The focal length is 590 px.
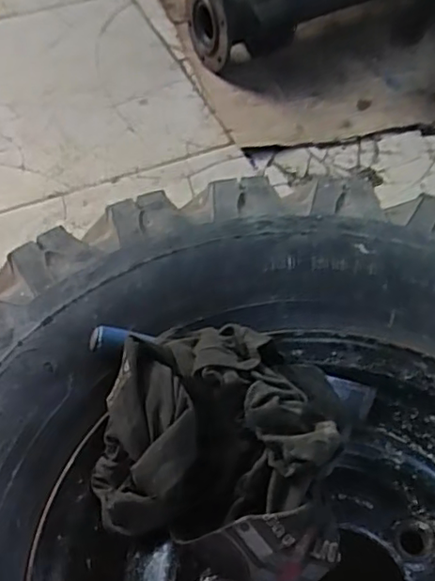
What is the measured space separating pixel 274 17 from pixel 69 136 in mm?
378

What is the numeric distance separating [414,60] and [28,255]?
2.733ft

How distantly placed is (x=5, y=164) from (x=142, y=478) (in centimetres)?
63.3

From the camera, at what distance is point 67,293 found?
47.9 centimetres

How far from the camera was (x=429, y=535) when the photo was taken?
0.441 m

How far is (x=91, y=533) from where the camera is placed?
42.9cm

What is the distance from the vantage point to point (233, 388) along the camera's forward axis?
1.315 feet

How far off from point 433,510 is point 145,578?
0.235m

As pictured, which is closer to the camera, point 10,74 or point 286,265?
point 286,265

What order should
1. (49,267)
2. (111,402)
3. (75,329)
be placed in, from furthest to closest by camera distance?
(49,267)
(75,329)
(111,402)

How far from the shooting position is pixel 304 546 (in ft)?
1.273

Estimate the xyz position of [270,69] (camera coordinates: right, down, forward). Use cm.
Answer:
(7.6, -32.8, 104.8)

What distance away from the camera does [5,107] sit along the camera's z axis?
940 millimetres

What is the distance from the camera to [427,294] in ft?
1.726

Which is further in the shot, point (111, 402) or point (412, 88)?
point (412, 88)

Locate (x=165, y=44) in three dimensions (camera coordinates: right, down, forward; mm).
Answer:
(-93, -390, 1109)

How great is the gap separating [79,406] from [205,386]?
109 millimetres

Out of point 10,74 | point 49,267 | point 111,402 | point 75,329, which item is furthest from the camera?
point 10,74

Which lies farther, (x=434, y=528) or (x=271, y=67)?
(x=271, y=67)

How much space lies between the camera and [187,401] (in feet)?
1.272

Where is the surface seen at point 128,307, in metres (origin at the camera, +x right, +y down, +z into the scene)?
(-0.074, 0.018, 0.482)

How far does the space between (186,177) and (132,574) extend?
0.620m

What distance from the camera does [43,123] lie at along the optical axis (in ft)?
3.030
